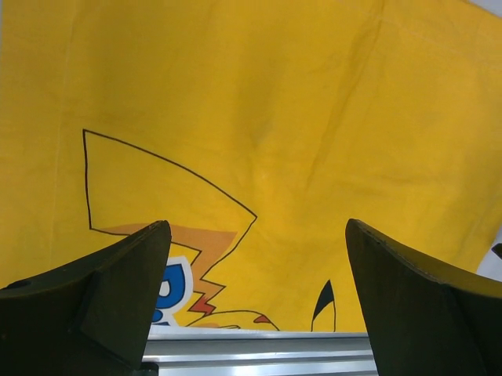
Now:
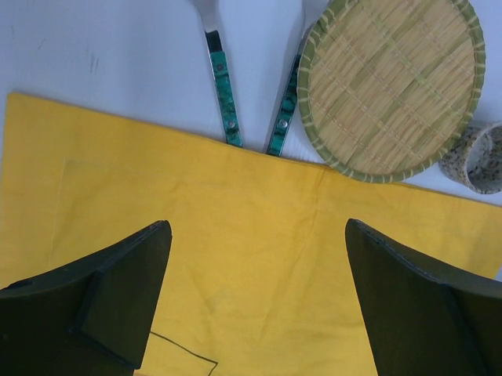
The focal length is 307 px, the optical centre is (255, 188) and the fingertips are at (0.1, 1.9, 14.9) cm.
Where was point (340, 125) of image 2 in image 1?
out of view
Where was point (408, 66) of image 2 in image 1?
out of view
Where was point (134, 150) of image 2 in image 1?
out of view
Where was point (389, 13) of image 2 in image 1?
out of view
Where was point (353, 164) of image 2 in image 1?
out of view
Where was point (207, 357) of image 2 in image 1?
[247, 206]
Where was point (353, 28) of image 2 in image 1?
out of view
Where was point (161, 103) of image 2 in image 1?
out of view
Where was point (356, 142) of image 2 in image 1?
out of view
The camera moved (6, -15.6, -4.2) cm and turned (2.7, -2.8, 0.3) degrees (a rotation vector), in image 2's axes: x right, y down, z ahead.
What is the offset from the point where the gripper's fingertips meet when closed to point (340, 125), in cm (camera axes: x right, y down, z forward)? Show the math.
Match in image 1: out of view, so can't triangulate
Depth by eye ≈ 27.9 cm
Right of the camera = (x − centre x) × depth ÷ focal length = (340 − 255) × 27.9 ÷ 307 = 7.7 cm
Down from the camera = (y − centre y) × depth ÷ focal length = (125 − 188) × 27.9 ÷ 307 = -5.7 cm
Offset = (right, down, depth) − fingertips = (7.7, -5.7, 27.9) − (0.1, 1.9, 14.9) = (7.6, -7.6, 13.0) cm
Would the fingertips close on that exact spot? no
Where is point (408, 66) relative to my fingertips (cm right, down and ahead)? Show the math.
Match in image 1: out of view, so can't triangulate
Depth by eye ≈ 27.8 cm
Right of the camera ≈ 14.0 cm
Down from the camera ≈ -11.2 cm
Offset = (right, down, depth) − fingertips = (14.0, -11.2, 27.8) − (0.1, 1.9, 14.9) = (13.9, -13.1, 12.9) cm
Would the fingertips close on that exact spot? no
